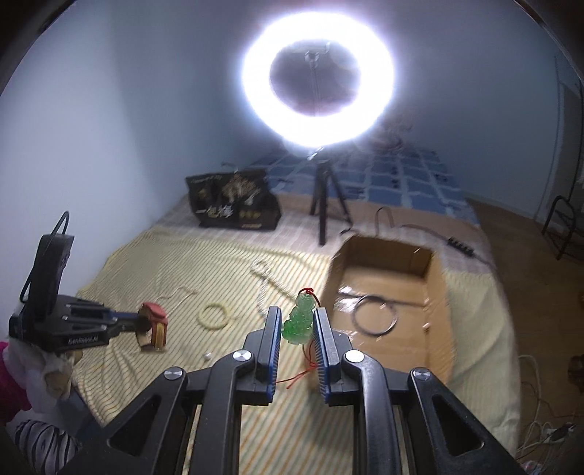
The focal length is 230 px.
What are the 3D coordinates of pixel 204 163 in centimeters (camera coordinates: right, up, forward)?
(-36.0, 37.0, 80.9)

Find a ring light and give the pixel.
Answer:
(317, 76)

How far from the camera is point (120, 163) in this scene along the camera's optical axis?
473 mm

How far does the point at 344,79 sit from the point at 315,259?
1.148 feet

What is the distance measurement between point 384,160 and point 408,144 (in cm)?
57.5

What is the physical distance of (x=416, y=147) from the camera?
1.256m

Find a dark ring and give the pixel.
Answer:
(376, 314)

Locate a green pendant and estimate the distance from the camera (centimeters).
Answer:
(299,322), 13.4 centimeters

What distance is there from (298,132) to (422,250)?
1.056 ft

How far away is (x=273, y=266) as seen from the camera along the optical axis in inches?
17.34

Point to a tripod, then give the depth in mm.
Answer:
(324, 205), 468 mm

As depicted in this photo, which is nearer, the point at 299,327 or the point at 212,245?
the point at 299,327

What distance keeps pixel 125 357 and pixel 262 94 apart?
21.93 inches

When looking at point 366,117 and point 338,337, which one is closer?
point 338,337

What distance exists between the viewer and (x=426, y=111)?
43.89 inches

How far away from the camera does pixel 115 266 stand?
18.83 inches

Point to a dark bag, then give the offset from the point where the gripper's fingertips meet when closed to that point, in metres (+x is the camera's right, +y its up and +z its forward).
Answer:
(234, 205), offset (-0.147, 0.157, 0.401)

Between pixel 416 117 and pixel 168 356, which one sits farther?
pixel 416 117

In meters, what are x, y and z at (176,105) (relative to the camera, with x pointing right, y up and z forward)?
(-0.412, 0.524, 0.582)

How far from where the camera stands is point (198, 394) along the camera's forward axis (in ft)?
0.211

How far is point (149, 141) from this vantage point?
0.544 meters

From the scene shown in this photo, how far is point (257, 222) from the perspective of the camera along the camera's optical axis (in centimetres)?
53.7
